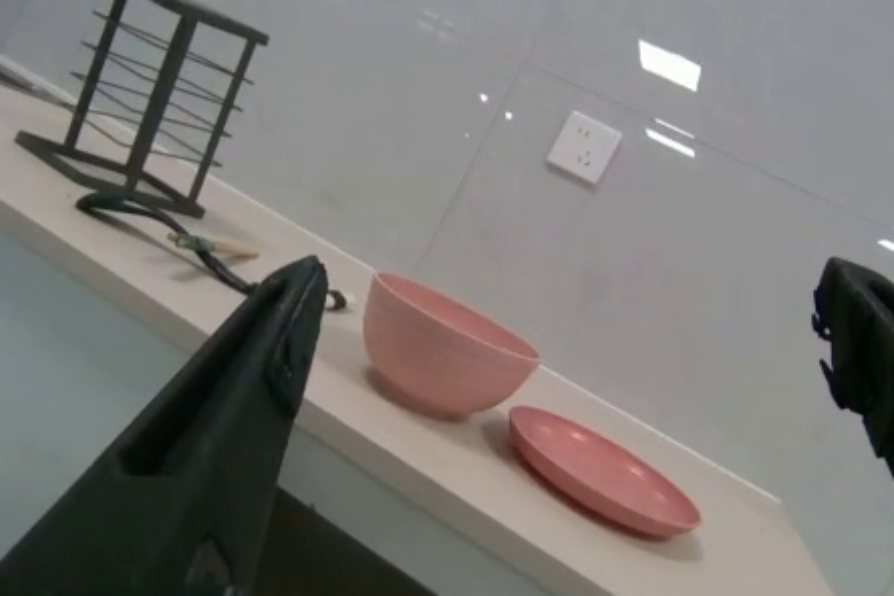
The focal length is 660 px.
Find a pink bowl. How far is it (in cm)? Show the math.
Position in the image: (452, 363)
Endpoints: (365, 320), (511, 393)
Size in the image = √((511 − 365)² + (393 − 320)²) = 163 px
Actual size ≈ 11.8 cm
Depth = focal length × actual size ÷ size in the image = 660 × 11.8 ÷ 163 = 47.8 cm
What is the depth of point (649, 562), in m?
0.407
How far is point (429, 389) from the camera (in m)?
0.456
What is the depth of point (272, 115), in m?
1.121
